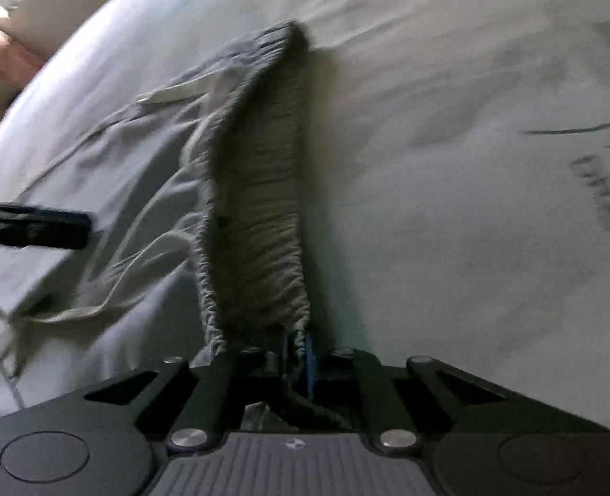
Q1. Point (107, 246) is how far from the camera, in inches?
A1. approx. 10.7 in

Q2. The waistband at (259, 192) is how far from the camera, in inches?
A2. approx. 7.1 in

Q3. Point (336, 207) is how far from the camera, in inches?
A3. approx. 7.6 in

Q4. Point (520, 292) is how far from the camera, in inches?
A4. approx. 5.5 in

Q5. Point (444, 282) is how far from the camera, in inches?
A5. approx. 6.1 in

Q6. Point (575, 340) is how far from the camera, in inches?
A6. approx. 4.7 in

